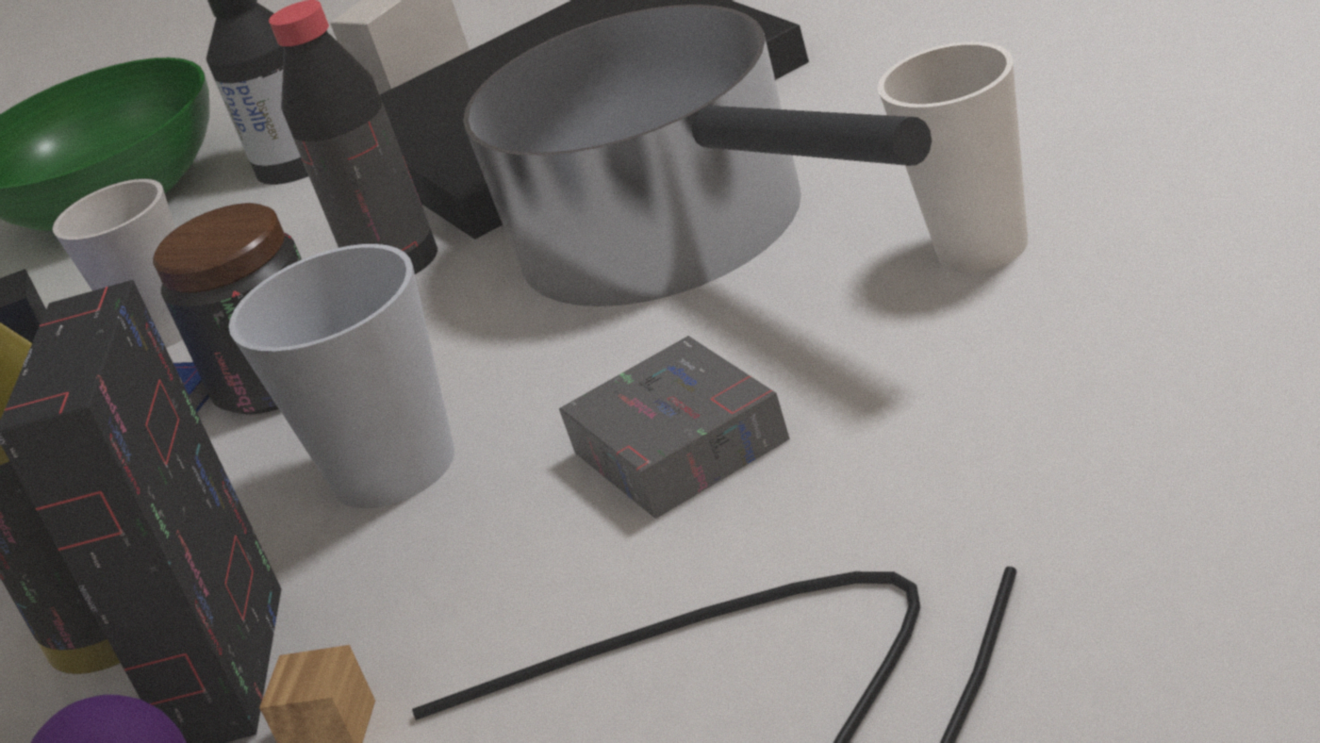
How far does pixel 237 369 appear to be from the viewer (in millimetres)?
1064

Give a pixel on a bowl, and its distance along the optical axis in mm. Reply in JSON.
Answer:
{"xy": [97, 131], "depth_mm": 1442}

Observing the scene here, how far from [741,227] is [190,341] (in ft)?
0.976

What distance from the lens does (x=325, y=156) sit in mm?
1127

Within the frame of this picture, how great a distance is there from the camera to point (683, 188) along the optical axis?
1.040 meters

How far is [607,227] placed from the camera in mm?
1049

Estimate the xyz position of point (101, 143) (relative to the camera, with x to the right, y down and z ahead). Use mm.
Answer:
(-399, -163, 1439)

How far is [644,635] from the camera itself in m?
0.835

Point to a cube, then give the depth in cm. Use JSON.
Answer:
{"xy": [318, 698], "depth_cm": 81.2}

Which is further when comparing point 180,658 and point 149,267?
point 149,267

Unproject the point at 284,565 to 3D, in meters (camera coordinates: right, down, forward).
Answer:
(-0.179, 0.092, 0.958)

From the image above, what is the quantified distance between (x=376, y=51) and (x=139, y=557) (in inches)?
24.41

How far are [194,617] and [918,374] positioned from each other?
34.9 cm

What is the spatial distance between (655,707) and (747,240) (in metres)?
0.343

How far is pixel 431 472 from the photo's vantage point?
0.978 meters

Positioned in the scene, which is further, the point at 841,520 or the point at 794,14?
the point at 794,14

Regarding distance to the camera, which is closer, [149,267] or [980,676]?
[980,676]

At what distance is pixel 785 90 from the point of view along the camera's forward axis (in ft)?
4.079

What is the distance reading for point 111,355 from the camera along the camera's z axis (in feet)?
2.636
